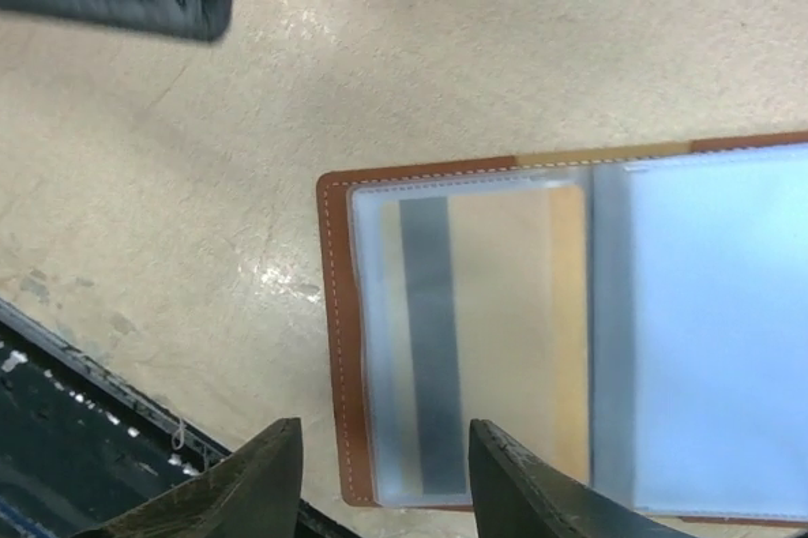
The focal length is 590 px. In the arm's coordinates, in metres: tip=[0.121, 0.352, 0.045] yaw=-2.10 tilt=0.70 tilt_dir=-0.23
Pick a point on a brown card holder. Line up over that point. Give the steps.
Brown card holder: pixel (349, 436)
Spot straight below the gripper: (412, 404)
Error right in the image ≈ -0.021 m
Error up in the image ≈ -0.012 m
Image right, in the arm's axes = (cos(yaw), sin(yaw)) = (cos(-2.10), sin(-2.10)) = (-0.505, -0.863)
Image up, in the arm's axes = (-sin(yaw), cos(yaw)) = (0.863, -0.505)
Move = error right * image right + error up * image up = -0.021 * (-0.505, -0.863) + (-0.012) * (0.863, -0.505) = (0.000, 0.024) m
Target = tip + move = (0.121, 0.352) + (0.000, 0.024) = (0.121, 0.376) m
Distance to move = sqrt(0.000^2 + 0.024^2) = 0.024 m
Lined up already (within 0.02 m)? 0.024 >= 0.02, so no
